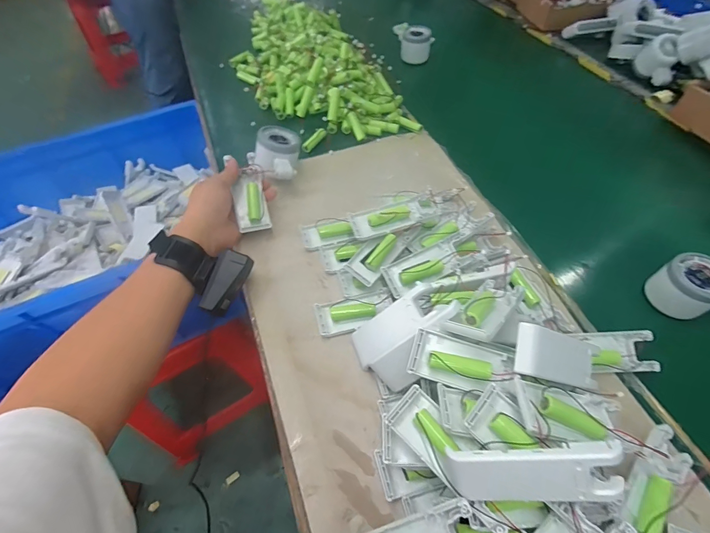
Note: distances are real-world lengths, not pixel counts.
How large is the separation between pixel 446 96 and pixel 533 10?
36.7cm

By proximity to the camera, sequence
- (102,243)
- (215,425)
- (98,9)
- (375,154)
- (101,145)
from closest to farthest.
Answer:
1. (375,154)
2. (102,243)
3. (101,145)
4. (215,425)
5. (98,9)

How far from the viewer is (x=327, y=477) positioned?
0.302 metres

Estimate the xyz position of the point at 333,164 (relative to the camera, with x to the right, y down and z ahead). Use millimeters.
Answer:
(-34, -160, 550)

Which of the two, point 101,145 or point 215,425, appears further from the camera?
point 215,425

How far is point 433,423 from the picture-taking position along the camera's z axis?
26.8 cm

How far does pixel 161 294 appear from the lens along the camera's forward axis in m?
0.330

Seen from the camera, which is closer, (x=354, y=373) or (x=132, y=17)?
(x=354, y=373)

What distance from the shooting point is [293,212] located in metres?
0.495

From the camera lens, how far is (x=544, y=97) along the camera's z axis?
0.948 meters

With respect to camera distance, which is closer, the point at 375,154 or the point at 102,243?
the point at 375,154

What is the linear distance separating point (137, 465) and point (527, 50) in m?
1.536

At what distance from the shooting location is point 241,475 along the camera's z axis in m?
0.967

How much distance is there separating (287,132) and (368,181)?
0.137m

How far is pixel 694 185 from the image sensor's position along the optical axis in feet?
2.097

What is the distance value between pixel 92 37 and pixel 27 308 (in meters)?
2.410

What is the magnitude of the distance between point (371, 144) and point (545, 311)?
0.359 m

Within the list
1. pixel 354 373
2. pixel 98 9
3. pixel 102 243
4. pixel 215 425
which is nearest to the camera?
pixel 354 373

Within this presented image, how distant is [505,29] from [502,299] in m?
0.987

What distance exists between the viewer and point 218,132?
34.42 inches

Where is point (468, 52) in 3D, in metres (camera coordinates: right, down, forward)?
(0.345, -0.650, 1.057)

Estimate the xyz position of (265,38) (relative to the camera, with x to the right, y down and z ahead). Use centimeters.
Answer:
(-19.3, -49.1, 75.2)

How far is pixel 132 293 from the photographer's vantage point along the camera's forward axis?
12.56 inches
